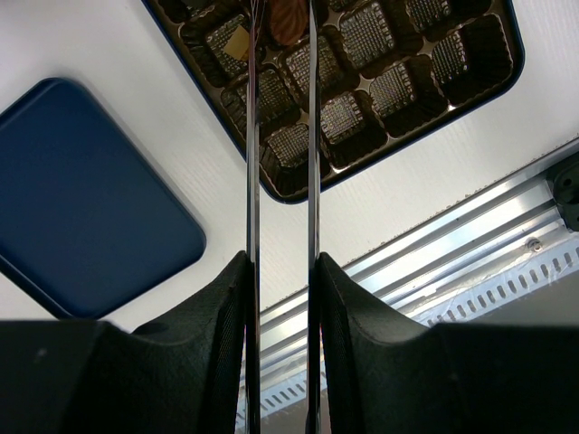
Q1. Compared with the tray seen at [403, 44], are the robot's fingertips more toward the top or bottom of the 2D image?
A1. Bottom.

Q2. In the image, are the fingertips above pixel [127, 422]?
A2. Yes.

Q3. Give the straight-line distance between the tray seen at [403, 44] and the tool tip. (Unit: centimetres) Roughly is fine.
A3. 18 cm.

